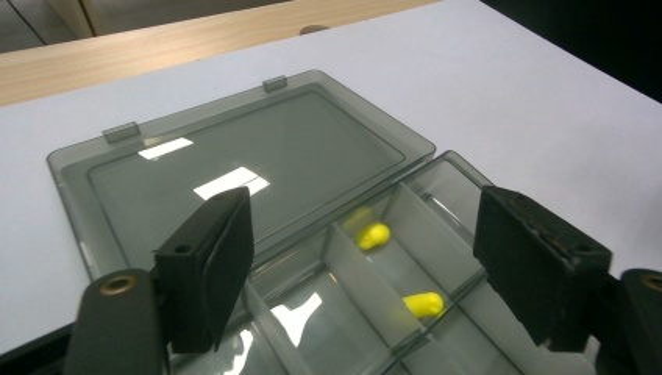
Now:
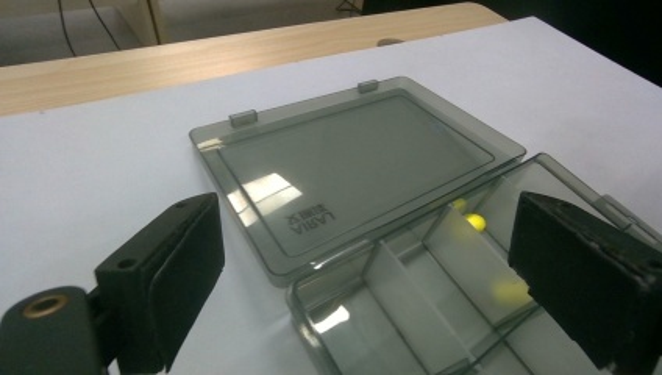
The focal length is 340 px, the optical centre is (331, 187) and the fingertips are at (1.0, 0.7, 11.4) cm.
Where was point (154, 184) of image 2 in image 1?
out of view
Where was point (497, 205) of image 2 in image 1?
[403, 210]
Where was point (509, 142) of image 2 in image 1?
[420, 140]
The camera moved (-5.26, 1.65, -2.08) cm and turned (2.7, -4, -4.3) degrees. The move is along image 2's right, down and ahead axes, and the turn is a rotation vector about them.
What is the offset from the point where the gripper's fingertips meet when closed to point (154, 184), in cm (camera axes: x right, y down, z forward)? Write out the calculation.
Same point in image 1: out of view, so can't triangulate
Depth: about 21.2 cm
Right of the camera = (x - centre x) * depth / focal length = (154 - 331) * 21.2 / 340 = -11.0 cm
Down from the camera = (y - centre y) * depth / focal length = (184 - 187) * 21.2 / 340 = -0.2 cm
Offset = (right, down, depth) - fingertips = (-11.0, -0.2, 21.2) - (1.0, 0.7, 11.4) = (-12.0, -0.9, 9.8) cm
Between the fingers? no
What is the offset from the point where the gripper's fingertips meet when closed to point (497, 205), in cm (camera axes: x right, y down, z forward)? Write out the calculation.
Same point in image 1: (403, 210)
Lens distortion: small
Without the rotation = (403, 210) rotated by (-2.7, 4, 4.3) degrees = (426, 233)
Disparity in x = 426 - 497 = -71 px
Pixels from centre = 426 - 331 = 95 px
Depth = (focal length * move right - pixels from centre * move ahead) / disparity = (340 * (-5.26) - 95 * (-2.08)) / (-71) = (-1788.4 - (-197.6)) / (-71) = -1590.8 / (-71) = 22.4 cm
Right of the camera = (x - centre x) * depth / focal length = (497 - 331) * 22.4 / 340 = 10.9 cm
Down from the camera = (y - centre y) * depth / focal length = (205 - 187) * 22.4 / 340 = 1.2 cm
Offset = (right, down, depth) - fingertips = (10.9, 1.2, 22.4) - (1.0, 0.7, 11.4) = (9.9, 0.5, 11.0) cm
Between the fingers? no
